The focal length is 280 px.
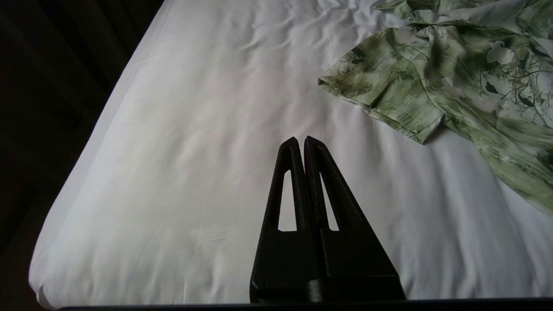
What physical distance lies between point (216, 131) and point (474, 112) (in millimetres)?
331

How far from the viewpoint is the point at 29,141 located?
3.368 ft

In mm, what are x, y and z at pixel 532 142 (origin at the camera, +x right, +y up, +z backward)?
(306, 19, -331)

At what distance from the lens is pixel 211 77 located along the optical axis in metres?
0.438

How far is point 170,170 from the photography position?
0.332 metres

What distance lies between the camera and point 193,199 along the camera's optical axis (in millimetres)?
309

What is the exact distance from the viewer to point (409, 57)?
1.422 feet

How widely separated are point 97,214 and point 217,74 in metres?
0.260

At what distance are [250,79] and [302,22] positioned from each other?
0.216 meters

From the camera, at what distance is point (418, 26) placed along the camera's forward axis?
502mm

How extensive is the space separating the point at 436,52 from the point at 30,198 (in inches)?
56.30

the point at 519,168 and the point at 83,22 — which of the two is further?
the point at 83,22

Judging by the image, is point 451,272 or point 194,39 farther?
point 194,39

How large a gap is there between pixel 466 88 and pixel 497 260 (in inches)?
9.86

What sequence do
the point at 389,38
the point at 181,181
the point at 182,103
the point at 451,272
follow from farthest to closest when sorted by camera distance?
the point at 389,38 > the point at 182,103 > the point at 181,181 > the point at 451,272

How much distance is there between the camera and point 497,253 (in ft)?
0.950

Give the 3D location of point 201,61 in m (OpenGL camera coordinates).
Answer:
(-0.122, 0.160, -0.462)

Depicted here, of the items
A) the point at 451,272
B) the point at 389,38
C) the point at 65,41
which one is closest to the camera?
the point at 451,272

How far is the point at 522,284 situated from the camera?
0.880 ft

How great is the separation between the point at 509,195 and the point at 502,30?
0.309 metres

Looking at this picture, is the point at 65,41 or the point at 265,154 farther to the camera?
the point at 65,41

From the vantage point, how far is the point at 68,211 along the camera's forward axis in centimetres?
30.9

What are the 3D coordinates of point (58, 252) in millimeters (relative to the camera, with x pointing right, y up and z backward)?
(-216, -94, -277)
